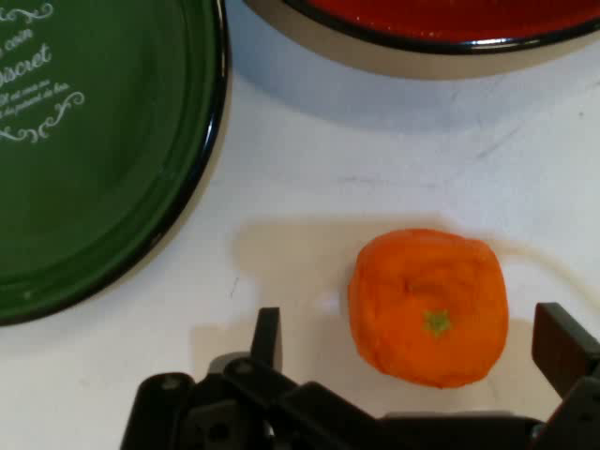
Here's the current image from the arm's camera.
### Work out how far the orange at (429,306) is from the camera's viewpoint. (in metres)
0.199 m

### If I'm looking through this camera, how far away is the surface at (69,271)? (in metres)
0.247 m

### Find the distance between the surface at (7,267) and the orange at (429,306). (in metres)
0.189 m

### depth check: the surface at (151,141) beyond the surface at (466,356)? Return a boolean.
true

### Who's closer to the camera, the surface at (97,97) or the surface at (460,24)?
the surface at (460,24)

